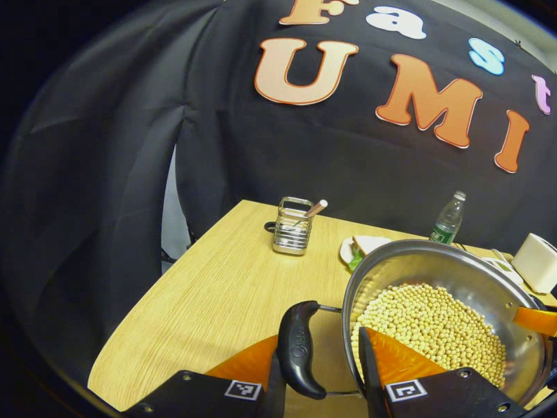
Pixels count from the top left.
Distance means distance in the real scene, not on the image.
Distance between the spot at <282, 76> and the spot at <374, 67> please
295 mm.
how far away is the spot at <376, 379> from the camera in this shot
63 mm.
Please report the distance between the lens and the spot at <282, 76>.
602 mm.
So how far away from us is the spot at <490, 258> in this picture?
441 mm.
